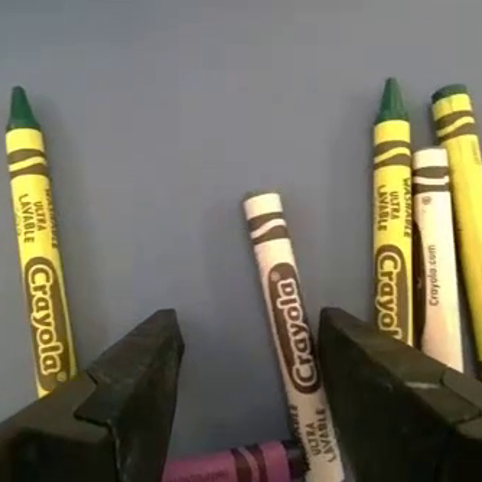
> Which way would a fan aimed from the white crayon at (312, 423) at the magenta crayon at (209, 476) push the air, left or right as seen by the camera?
Left.
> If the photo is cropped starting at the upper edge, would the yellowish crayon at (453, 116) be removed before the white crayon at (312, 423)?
Yes.
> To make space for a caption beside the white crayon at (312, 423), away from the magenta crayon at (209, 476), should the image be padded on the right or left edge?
Right.
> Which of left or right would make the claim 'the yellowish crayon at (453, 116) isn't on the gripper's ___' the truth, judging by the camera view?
Left.
